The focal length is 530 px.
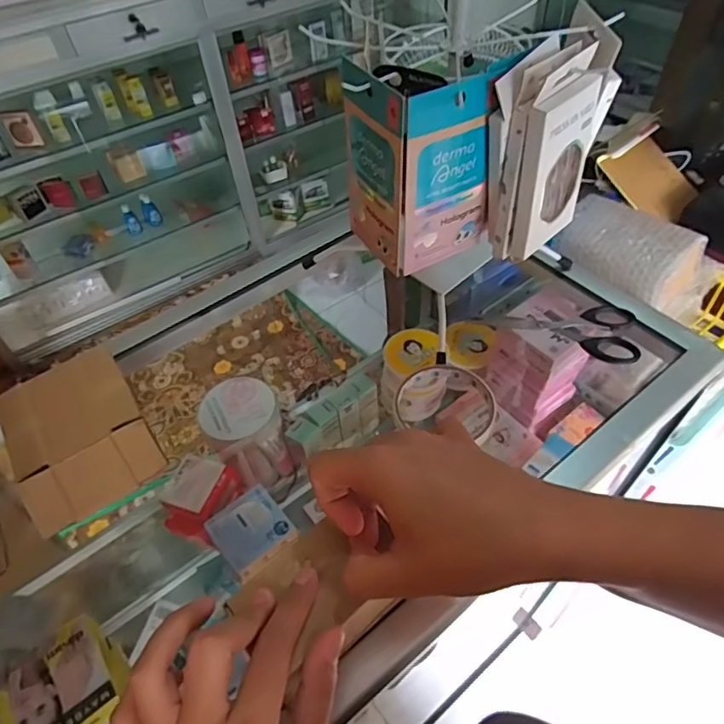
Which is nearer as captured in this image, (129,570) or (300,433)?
(300,433)

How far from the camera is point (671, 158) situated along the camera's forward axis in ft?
3.35

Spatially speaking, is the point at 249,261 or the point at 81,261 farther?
the point at 249,261

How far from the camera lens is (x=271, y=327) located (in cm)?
187.5

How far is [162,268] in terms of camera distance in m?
1.92

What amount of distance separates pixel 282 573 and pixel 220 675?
67 mm

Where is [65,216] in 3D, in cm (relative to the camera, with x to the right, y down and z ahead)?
(-89.6, -43.8, 160.6)

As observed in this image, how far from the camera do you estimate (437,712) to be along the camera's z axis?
44.05 inches

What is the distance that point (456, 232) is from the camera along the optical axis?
0.43 m

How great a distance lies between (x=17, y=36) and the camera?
1.25m

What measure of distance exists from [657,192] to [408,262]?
0.78 m

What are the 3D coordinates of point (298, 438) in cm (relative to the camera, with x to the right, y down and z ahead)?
(-7.2, 8.7, 60.6)

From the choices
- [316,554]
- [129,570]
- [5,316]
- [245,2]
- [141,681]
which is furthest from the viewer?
[5,316]

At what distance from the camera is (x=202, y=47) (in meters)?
1.49

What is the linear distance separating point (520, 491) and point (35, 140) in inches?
66.49

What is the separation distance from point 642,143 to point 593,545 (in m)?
0.98

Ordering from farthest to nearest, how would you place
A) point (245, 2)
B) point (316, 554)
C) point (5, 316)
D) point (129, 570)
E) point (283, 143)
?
point (283, 143), point (5, 316), point (245, 2), point (129, 570), point (316, 554)

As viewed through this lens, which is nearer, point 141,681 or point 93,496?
point 141,681

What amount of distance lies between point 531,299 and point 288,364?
1.28 meters

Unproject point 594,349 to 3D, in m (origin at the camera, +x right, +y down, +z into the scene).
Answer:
(0.207, -0.011, 0.473)

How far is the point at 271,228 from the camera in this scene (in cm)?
209.3

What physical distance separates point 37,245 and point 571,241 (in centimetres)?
160.7

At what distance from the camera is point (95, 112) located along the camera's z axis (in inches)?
59.05
